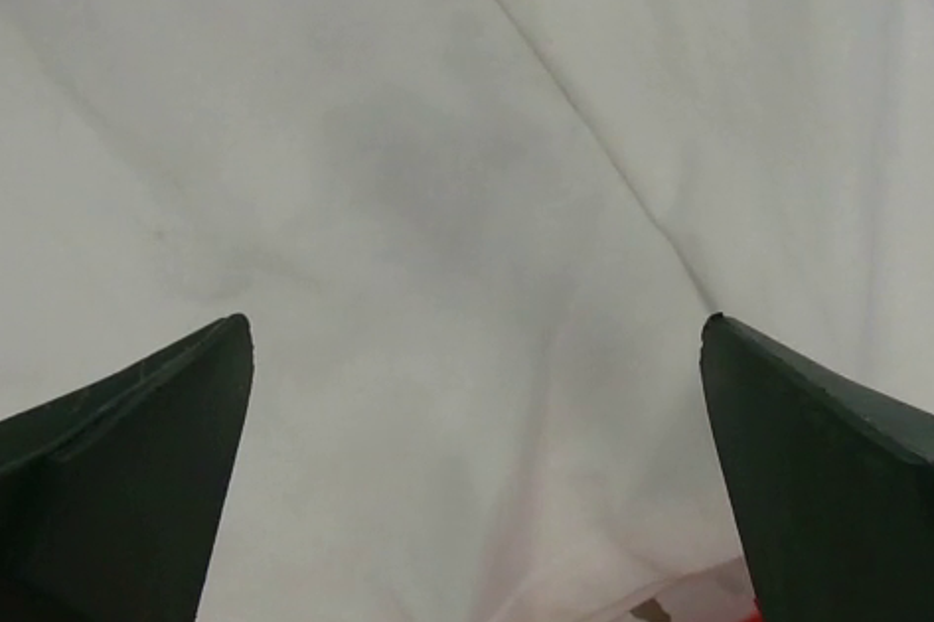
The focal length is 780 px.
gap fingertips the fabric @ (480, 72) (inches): 5
